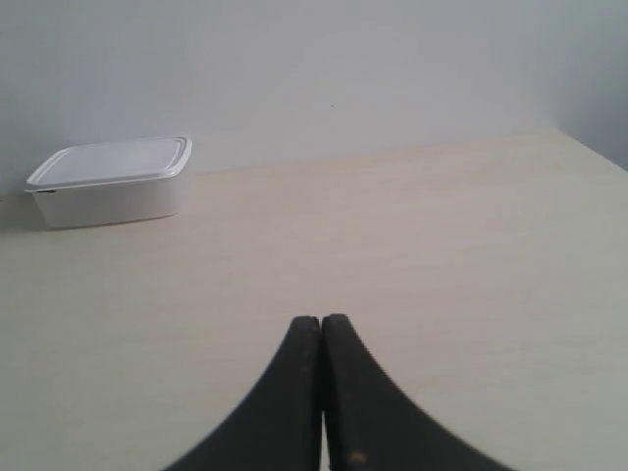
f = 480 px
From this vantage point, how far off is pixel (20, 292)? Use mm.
495 mm
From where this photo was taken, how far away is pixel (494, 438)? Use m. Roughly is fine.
0.31 m
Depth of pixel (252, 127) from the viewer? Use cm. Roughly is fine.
69 cm
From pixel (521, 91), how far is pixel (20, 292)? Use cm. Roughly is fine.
69 cm
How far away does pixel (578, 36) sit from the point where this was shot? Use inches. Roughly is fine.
26 in
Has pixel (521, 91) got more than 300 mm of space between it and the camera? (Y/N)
Y
